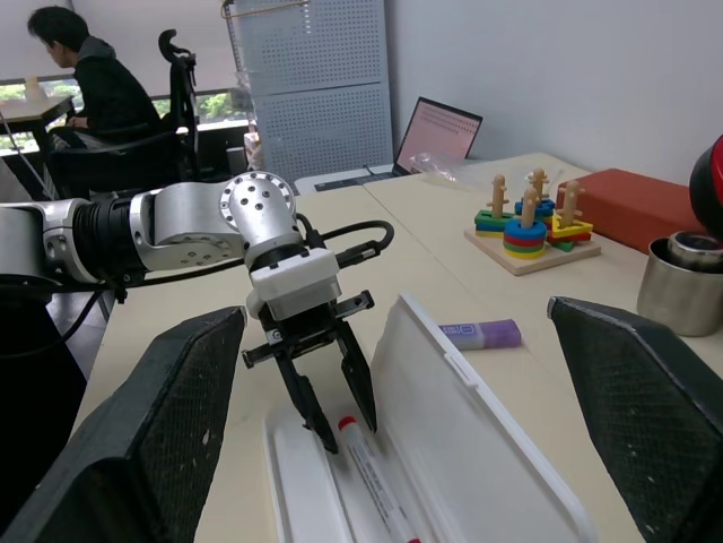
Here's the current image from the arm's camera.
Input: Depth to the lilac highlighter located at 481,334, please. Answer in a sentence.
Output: In this image, the depth of the lilac highlighter located at 481,334 is roughly 16.1 in.
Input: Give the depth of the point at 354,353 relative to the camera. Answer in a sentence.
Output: The distance from the camera to the point at 354,353 is 12.3 in.
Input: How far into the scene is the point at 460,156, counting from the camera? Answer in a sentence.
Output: In camera coordinates, the point at 460,156 has a depth of 42.1 in.
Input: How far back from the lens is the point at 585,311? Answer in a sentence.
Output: The point at 585,311 has a depth from the camera of 3.4 in.
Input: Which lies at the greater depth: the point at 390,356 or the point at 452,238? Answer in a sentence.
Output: Comparing how far the point at 390,356 and the point at 452,238 are from the camera, the farther is the point at 452,238.
